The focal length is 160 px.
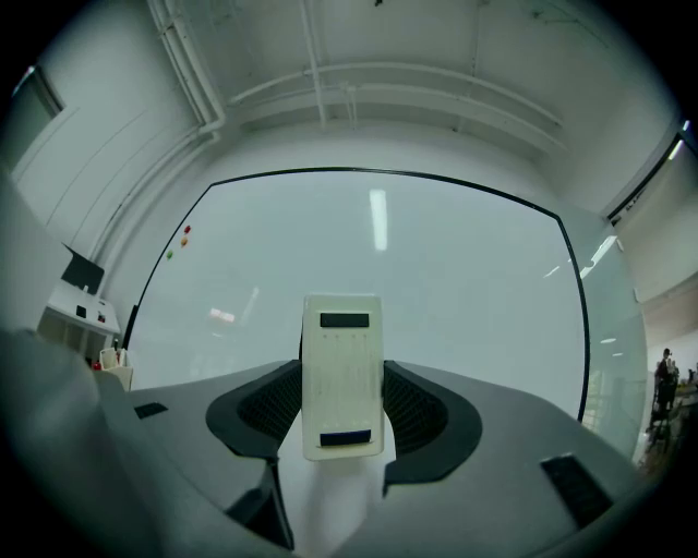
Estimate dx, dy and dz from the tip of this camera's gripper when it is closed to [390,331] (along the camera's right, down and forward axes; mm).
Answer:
(65, 17, 103)

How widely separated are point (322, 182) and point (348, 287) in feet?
0.935

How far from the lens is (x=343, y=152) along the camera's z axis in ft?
3.436

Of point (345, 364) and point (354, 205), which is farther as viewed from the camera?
point (354, 205)

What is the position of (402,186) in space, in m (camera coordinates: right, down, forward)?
(0.122, -0.203, 0.323)

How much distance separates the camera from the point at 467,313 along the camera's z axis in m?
0.202

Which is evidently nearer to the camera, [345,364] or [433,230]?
[345,364]

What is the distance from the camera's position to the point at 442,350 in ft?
0.618

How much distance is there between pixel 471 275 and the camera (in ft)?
0.730

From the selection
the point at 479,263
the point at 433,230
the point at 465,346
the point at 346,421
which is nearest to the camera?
the point at 346,421

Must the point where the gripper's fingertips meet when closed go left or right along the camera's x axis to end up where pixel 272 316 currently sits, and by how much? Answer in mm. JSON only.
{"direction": "left", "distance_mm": 111}

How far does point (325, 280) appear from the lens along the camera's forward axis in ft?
0.834

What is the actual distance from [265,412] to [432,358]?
0.198 m

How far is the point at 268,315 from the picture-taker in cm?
24.4

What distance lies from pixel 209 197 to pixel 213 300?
0.476 meters

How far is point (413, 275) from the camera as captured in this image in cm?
23.8

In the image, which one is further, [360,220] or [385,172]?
[385,172]

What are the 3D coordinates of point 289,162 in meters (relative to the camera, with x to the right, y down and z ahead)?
(-0.421, -0.851, 1.021)

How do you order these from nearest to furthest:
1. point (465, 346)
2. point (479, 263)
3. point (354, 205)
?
point (465, 346)
point (479, 263)
point (354, 205)

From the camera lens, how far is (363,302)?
0.111 metres

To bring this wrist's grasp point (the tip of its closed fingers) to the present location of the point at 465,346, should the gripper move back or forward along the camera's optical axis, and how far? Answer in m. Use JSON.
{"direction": "forward", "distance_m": 0.078}

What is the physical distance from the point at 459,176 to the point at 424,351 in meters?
1.227

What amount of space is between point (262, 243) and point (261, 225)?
0.194ft

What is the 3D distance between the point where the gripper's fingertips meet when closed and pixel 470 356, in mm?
192

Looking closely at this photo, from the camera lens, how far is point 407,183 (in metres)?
0.327

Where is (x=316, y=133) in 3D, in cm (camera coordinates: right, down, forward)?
(-29.4, -141.1, 127.2)

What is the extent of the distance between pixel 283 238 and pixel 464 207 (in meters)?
0.370
